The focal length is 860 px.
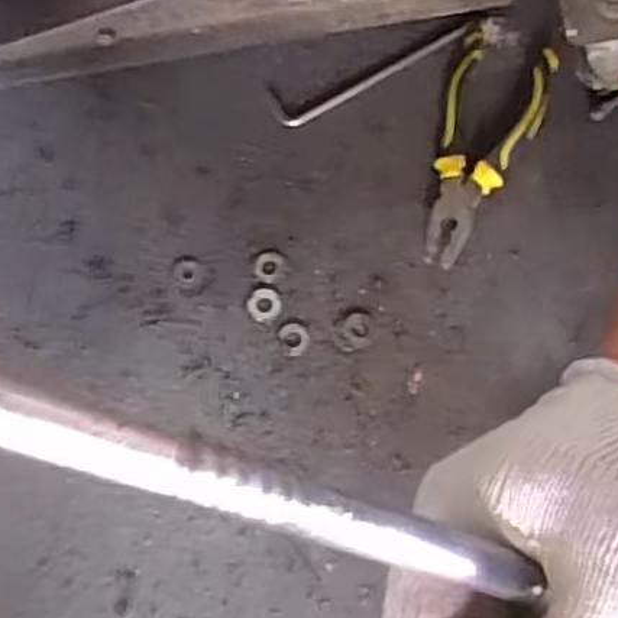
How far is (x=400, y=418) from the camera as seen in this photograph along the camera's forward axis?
59.5 centimetres

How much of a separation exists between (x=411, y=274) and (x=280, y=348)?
109mm

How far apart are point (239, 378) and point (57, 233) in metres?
0.187

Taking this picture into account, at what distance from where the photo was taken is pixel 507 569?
256 mm

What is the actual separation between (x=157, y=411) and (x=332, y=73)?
0.971 feet

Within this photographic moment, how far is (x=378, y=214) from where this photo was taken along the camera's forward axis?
644 mm

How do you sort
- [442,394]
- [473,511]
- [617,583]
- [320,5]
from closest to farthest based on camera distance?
[617,583], [473,511], [442,394], [320,5]

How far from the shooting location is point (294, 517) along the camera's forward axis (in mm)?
228

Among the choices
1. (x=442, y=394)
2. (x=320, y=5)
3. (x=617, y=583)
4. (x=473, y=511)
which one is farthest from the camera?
(x=320, y=5)

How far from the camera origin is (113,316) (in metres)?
0.639

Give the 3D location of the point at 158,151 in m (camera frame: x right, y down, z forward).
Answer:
(-0.119, -0.125, 0.683)

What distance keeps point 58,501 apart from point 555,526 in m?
0.432

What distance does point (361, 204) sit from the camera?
0.649 m

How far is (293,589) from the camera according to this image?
1.882 feet

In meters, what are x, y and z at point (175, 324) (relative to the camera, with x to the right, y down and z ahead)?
(-0.096, 0.011, 0.632)

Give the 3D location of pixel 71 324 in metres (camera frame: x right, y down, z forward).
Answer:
(-0.173, 0.011, 0.639)

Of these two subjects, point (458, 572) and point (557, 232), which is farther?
point (557, 232)

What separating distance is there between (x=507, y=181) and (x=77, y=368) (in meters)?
0.340

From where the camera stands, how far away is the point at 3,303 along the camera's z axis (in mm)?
650

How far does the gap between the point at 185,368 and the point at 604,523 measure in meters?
0.418

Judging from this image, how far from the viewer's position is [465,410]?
1.955ft

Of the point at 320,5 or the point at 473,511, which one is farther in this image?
the point at 320,5

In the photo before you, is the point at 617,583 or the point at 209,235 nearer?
the point at 617,583
